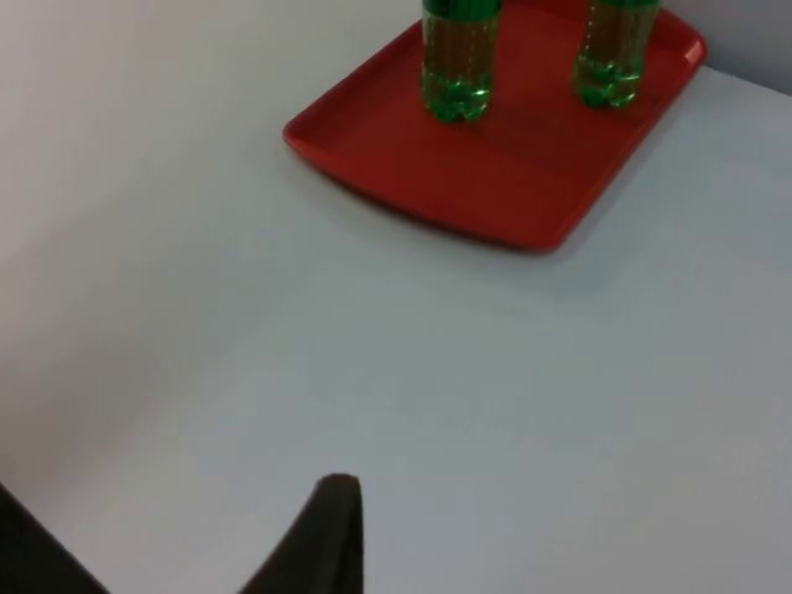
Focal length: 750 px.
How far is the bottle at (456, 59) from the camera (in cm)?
62.0
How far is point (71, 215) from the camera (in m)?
0.581
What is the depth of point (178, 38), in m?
0.750
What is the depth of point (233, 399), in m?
0.470
